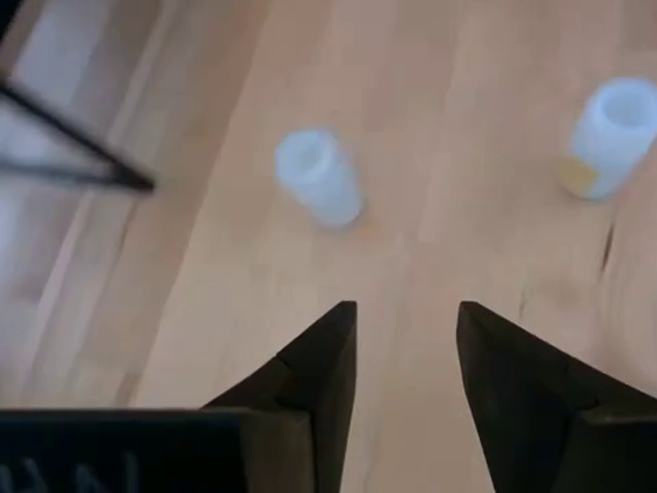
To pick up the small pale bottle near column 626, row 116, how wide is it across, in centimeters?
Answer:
The small pale bottle near column 626, row 116: about 3.1 centimeters.
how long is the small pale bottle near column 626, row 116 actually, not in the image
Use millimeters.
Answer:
close to 60 millimeters
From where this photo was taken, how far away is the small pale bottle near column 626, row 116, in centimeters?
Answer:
18.7 centimeters, roughly.
